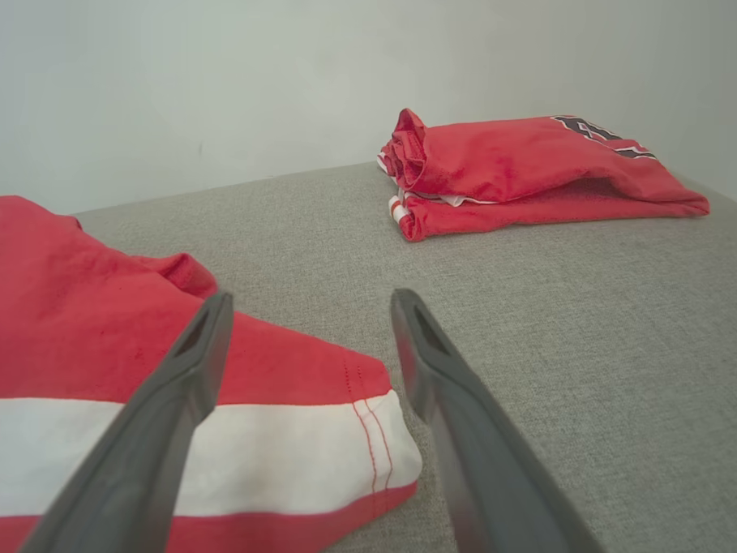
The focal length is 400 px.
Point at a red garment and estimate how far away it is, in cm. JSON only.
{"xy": [489, 174], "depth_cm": 28.1}
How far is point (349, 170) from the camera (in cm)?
41.0
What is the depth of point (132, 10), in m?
0.47
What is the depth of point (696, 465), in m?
0.14
